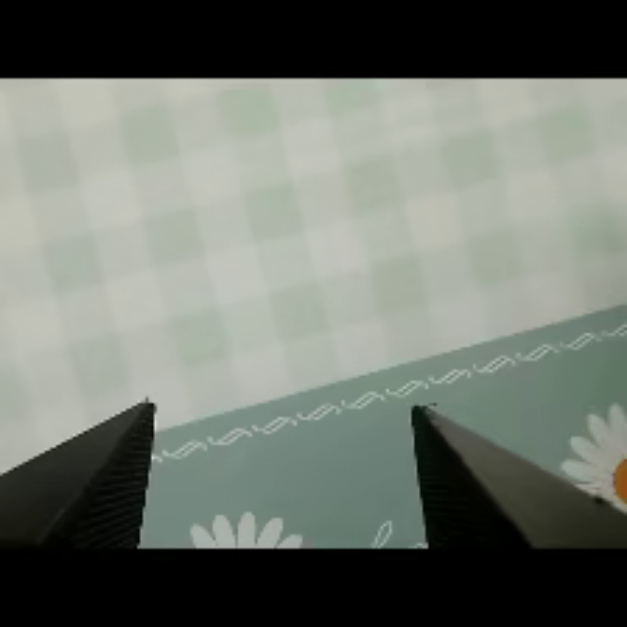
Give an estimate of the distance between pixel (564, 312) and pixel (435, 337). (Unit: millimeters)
100

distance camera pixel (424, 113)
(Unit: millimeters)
509

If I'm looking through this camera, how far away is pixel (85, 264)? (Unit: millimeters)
500

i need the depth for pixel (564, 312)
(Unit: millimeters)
510

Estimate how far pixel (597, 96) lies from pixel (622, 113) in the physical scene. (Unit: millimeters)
23

